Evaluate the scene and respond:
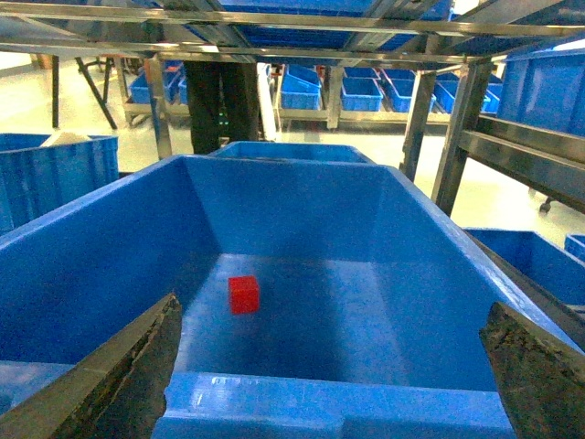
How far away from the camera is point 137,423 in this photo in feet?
0.26

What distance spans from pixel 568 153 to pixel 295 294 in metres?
0.51

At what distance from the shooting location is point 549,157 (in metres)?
0.61

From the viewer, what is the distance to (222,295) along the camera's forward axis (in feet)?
1.70

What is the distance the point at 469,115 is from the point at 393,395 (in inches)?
35.21

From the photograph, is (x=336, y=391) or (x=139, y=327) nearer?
(x=139, y=327)

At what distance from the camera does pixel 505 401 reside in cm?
9.0

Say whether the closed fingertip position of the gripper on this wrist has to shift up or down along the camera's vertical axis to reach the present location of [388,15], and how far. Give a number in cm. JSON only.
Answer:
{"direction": "up", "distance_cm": 27.1}

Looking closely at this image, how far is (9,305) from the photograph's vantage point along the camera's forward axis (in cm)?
25.1

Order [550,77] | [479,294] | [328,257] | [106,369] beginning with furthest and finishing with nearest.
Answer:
1. [550,77]
2. [328,257]
3. [479,294]
4. [106,369]

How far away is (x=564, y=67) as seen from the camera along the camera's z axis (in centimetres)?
76.2

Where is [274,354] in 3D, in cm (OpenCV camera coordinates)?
(-3.1, 14.4, 41.8)

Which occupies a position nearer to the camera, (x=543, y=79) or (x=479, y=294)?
(x=479, y=294)

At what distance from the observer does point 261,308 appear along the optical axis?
0.49 m

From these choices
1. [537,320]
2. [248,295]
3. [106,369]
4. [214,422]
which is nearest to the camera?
[106,369]

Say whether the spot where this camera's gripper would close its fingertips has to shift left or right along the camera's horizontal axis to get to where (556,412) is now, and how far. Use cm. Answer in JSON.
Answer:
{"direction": "right", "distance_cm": 4.3}

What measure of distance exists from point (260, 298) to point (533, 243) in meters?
1.10

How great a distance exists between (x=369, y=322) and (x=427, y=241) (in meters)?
0.17

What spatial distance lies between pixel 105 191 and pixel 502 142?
718mm

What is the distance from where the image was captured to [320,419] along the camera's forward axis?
13.5 cm

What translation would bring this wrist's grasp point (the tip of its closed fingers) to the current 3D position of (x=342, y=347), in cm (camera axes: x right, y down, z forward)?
(3.9, 11.8, 33.3)

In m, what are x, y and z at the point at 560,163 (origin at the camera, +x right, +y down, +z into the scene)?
(0.404, -0.101, 0.573)

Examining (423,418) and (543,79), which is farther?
(543,79)

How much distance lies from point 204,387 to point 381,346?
0.33 metres

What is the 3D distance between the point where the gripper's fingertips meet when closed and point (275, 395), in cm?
6.1

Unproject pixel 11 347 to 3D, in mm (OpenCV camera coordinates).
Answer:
(-200, 82, 251)

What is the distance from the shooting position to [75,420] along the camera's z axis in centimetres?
6.1
